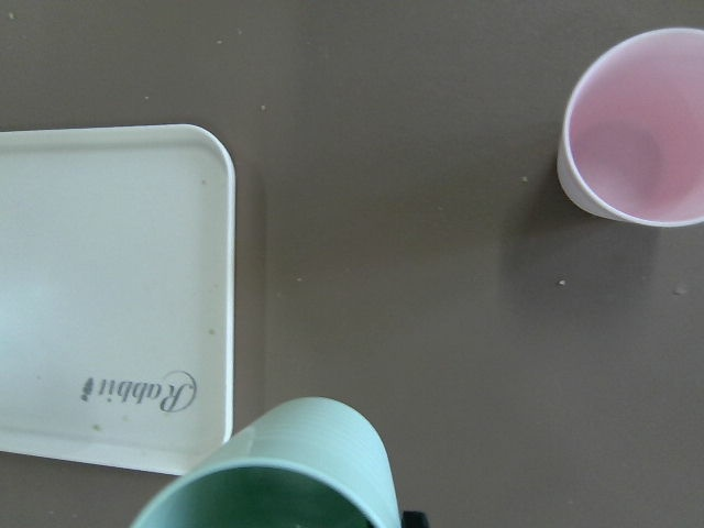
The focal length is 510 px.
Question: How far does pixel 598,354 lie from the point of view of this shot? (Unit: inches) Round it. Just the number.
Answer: 11

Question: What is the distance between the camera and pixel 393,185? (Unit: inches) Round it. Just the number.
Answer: 12

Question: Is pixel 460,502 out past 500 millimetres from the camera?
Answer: no

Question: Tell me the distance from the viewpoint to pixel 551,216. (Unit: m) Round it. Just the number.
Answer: 0.28

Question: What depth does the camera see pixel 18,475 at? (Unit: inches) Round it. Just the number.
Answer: 14

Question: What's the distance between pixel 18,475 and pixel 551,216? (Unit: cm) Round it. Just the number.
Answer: 40

